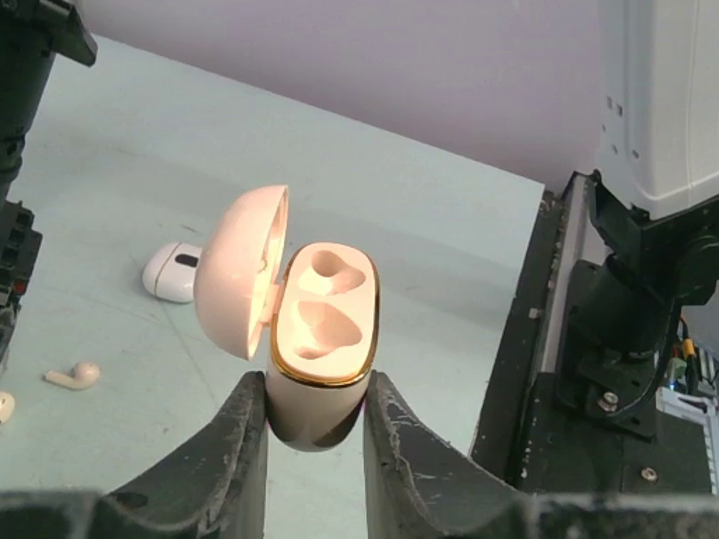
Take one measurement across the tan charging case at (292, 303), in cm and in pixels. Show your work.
Physical span ≈ 4.8 cm
Endpoints: (228, 210), (360, 401)
Span in pixels = √((360 − 228)² + (401 − 210)²) = 232 px
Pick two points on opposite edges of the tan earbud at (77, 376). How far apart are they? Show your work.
Physical span ≈ 3.2 cm
Endpoints: (45, 376), (98, 376)
Span in pixels = 98 − 45 = 53 px
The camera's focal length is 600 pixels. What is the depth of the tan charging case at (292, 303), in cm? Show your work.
Distance = focal length × physical span ÷ span in pixels = 600 × 4.8 ÷ 232 = 12.4 cm
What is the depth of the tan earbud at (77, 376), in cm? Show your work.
Distance = focal length × physical span ÷ span in pixels = 600 × 3.2 ÷ 53 = 36.2 cm
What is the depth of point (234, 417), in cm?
10.9
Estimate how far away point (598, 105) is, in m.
0.67
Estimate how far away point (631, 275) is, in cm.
41.5
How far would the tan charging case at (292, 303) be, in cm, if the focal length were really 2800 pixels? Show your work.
Distance = focal length × physical span ÷ span in pixels = 2800 × 4.8 ÷ 232 = 57.9 cm
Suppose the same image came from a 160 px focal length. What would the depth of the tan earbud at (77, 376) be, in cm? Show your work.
Distance = focal length × physical span ÷ span in pixels = 160 × 3.2 ÷ 53 = 9.7 cm
